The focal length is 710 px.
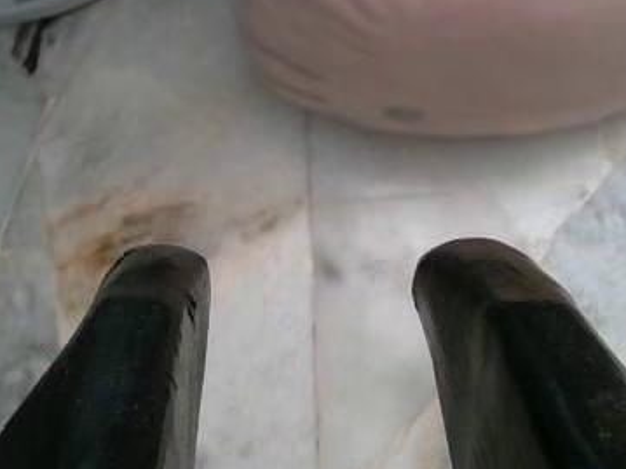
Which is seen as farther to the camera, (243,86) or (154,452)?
(243,86)

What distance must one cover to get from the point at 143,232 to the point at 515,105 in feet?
1.18

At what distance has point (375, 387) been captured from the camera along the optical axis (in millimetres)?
635

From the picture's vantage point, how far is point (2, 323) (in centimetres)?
67.3

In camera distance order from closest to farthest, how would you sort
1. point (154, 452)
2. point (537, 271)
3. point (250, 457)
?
point (154, 452) < point (537, 271) < point (250, 457)

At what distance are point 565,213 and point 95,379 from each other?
62.9 cm

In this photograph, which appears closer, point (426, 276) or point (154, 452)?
point (154, 452)

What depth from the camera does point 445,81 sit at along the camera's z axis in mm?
454

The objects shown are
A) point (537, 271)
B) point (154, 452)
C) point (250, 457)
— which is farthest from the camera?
point (250, 457)

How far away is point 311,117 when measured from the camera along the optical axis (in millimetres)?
663

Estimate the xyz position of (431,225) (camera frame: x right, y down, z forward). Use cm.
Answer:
(10.6, -0.8, 64.7)

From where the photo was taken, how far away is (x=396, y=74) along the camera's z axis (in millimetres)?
447

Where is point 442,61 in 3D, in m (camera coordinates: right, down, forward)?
(0.077, -0.104, 0.429)

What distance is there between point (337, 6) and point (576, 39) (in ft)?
0.46

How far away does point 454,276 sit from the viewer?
9.1 cm

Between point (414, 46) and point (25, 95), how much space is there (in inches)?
17.98

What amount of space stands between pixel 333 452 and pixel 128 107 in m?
0.38

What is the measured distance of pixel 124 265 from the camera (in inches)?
3.42

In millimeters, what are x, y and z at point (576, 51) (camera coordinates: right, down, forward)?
(155, -108, 426)

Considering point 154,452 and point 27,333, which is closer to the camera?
point 154,452

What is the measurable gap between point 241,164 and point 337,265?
0.432ft

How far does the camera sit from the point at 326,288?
0.65 metres

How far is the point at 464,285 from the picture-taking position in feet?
0.28
